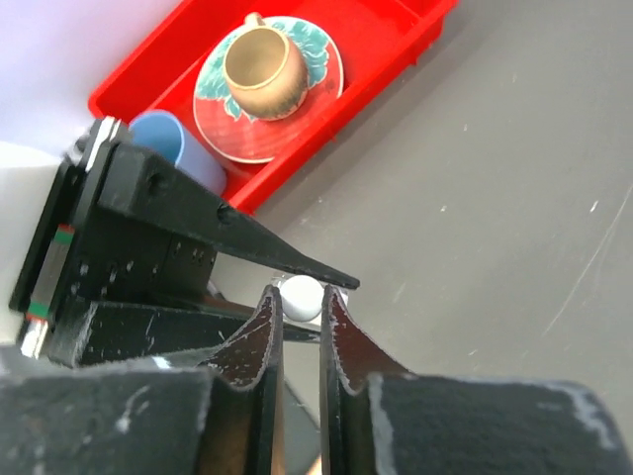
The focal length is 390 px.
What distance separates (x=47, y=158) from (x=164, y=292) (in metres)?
0.068

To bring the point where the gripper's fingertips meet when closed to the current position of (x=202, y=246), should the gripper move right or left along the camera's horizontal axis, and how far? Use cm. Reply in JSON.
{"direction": "left", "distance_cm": 5.2}

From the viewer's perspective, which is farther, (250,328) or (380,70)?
(380,70)

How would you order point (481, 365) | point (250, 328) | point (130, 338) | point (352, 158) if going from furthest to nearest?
point (352, 158), point (481, 365), point (130, 338), point (250, 328)

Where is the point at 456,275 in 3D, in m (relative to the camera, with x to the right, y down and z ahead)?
(0.164, 0.040, 0.452)

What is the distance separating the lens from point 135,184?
11.9 centimetres

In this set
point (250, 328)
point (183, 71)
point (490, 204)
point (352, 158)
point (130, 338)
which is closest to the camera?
point (250, 328)

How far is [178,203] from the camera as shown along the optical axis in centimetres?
13.3

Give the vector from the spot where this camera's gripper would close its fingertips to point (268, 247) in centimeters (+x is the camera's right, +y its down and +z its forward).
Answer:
(-1.7, -1.7, 1.5)

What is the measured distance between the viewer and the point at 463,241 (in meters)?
0.457

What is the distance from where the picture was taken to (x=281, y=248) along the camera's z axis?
16.8 cm

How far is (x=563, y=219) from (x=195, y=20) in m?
0.550

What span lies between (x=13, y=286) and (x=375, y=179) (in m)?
0.426

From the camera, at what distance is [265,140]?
1.726ft

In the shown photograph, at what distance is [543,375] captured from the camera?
411 millimetres

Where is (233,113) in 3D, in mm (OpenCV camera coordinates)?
(-117, -181, 549)

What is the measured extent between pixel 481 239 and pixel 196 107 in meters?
0.424

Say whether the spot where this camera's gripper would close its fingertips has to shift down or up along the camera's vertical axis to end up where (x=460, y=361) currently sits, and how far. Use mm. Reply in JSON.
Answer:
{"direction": "down", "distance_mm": 116}

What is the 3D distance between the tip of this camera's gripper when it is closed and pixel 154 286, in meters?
0.063

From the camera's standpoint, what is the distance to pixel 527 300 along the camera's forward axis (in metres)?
0.428

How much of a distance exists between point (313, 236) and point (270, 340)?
0.412m

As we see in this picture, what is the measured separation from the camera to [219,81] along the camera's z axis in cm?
55.4

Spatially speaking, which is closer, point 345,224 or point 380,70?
point 380,70

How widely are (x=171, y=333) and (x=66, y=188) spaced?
0.197 ft

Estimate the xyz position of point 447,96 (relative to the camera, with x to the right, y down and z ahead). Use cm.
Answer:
(16.8, -18.5, 49.4)

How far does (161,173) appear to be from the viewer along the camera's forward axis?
12.6cm
